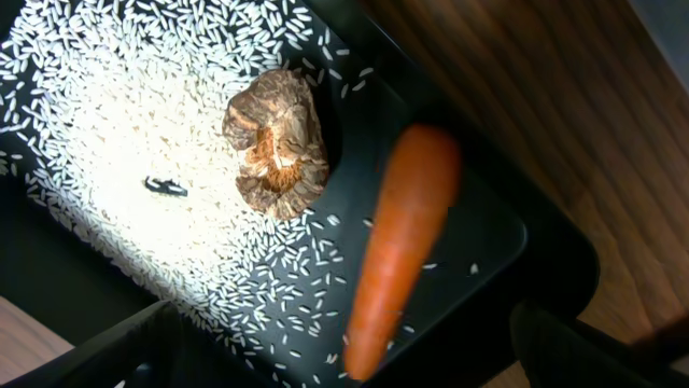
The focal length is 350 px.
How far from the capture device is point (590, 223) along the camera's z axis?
17.5 centimetres

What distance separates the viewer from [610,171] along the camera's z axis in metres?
0.17

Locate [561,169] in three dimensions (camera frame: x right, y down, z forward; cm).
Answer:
(10.5, -1.2, 16.9)

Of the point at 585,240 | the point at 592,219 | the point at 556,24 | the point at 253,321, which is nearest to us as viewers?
the point at 585,240

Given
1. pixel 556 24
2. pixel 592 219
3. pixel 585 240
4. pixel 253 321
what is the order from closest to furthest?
pixel 585 240, pixel 556 24, pixel 592 219, pixel 253 321

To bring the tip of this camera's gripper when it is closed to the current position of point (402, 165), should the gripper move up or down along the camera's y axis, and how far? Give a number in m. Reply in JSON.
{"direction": "up", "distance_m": 0.046}

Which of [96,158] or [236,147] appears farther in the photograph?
[96,158]

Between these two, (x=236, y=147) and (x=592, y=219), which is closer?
(x=236, y=147)

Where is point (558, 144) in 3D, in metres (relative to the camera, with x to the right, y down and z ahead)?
(0.101, -0.024, 0.167)

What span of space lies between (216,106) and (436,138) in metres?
0.10

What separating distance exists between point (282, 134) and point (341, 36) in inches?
2.10

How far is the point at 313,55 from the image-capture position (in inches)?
6.28

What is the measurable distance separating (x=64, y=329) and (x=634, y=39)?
29.4 cm

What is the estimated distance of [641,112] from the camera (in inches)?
6.34

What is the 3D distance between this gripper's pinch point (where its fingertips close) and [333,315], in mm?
104

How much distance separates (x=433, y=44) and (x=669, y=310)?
0.616ft

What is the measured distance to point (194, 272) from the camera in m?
0.19

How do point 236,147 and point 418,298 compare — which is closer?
point 236,147

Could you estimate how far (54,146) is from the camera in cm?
17.7

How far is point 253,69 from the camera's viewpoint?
0.16 metres

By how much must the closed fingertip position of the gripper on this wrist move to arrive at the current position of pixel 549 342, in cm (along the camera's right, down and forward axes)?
(4.7, 0.0, -1.7)

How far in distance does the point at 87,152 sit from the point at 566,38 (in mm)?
237

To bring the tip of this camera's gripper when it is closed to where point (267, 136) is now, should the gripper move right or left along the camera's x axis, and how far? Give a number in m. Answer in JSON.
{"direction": "left", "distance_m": 0.033}

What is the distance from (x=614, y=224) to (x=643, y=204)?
16 millimetres

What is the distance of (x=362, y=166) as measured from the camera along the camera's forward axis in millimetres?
171

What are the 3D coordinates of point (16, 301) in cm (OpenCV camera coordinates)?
(-15.3, 4.9, 16.1)

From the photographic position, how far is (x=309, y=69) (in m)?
0.16
